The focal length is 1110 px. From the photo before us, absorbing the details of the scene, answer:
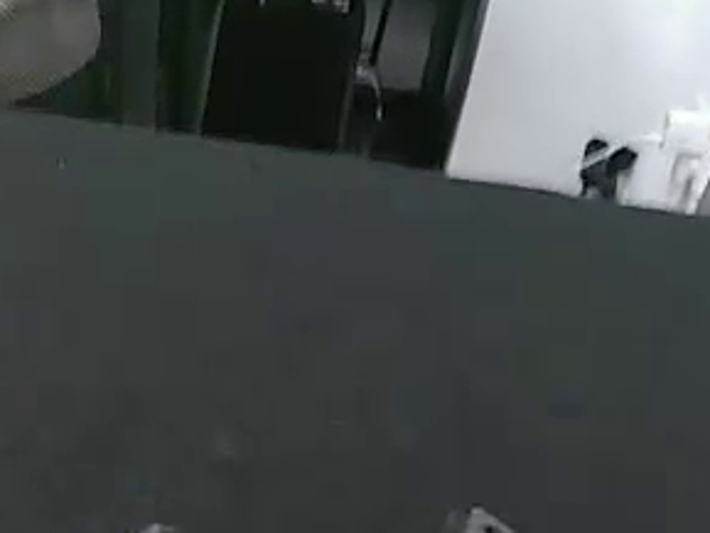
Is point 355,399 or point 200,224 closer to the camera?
point 355,399

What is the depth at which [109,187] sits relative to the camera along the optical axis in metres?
0.389

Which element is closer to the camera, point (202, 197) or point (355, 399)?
point (355, 399)

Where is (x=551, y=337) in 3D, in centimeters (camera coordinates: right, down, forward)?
(6.2, 2.3, 35.9)

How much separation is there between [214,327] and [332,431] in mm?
53

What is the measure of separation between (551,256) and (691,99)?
0.808m

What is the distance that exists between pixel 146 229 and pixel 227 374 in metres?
0.077

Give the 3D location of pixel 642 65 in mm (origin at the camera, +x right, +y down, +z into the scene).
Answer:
(294, -205, 1211)

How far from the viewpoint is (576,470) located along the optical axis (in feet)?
1.019

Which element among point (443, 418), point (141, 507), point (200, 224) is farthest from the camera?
point (200, 224)

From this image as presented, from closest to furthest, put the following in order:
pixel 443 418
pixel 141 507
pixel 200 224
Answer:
pixel 141 507
pixel 443 418
pixel 200 224

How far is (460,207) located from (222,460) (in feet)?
0.542

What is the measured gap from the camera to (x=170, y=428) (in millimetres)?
295

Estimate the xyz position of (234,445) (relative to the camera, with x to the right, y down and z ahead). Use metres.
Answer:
(-0.032, 0.048, 0.293)

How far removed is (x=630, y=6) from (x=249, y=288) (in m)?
0.966

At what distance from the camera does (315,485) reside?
0.287 metres

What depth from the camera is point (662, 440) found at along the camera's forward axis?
12.87 inches

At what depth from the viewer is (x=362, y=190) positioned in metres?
0.416

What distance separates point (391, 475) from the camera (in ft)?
0.969

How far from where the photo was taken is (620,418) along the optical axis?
0.332m

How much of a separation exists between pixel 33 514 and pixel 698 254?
261 millimetres

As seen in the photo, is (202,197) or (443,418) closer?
(443,418)

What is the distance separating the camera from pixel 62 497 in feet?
0.875
